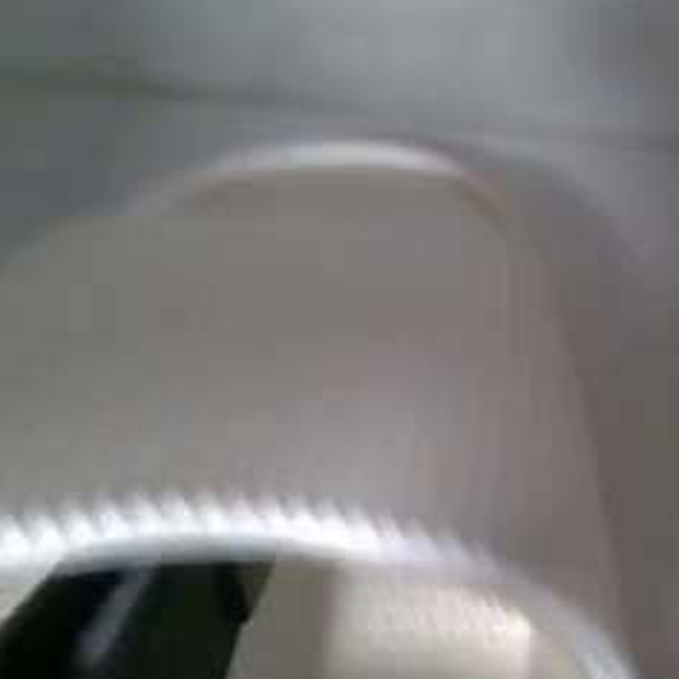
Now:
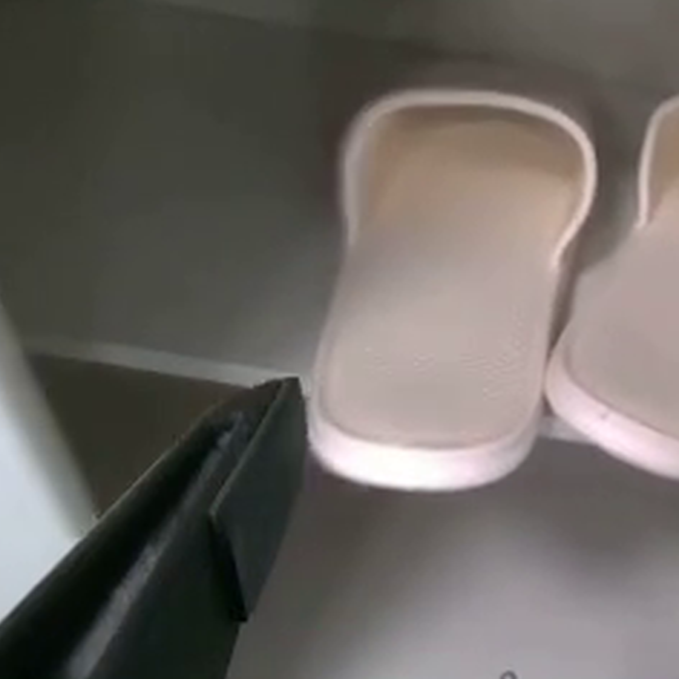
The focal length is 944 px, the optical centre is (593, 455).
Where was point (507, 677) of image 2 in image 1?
out of view
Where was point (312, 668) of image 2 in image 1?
out of view
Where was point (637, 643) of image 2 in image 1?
out of view
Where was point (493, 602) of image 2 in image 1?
out of view
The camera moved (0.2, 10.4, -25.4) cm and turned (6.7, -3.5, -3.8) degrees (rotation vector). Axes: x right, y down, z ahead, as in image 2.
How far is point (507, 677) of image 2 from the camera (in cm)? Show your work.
In image 1: out of view, so can't triangulate
Estimated depth: about 43.6 cm
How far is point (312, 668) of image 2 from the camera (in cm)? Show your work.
In image 1: out of view, so can't triangulate
Estimated depth: about 43.2 cm
